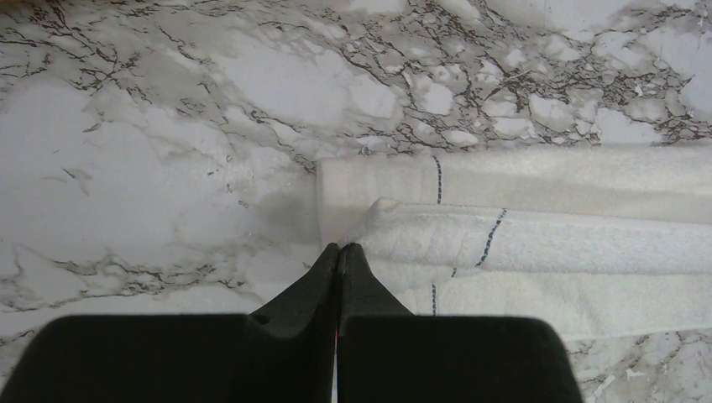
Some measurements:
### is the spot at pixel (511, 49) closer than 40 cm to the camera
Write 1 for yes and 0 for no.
1

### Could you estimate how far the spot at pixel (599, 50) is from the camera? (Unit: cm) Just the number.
27.4

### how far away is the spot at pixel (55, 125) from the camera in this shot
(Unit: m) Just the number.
0.197

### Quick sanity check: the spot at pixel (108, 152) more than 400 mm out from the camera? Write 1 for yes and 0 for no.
0

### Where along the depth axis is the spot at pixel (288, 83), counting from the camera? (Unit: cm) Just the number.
22.4

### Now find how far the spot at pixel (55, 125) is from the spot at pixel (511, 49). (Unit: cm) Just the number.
28.9

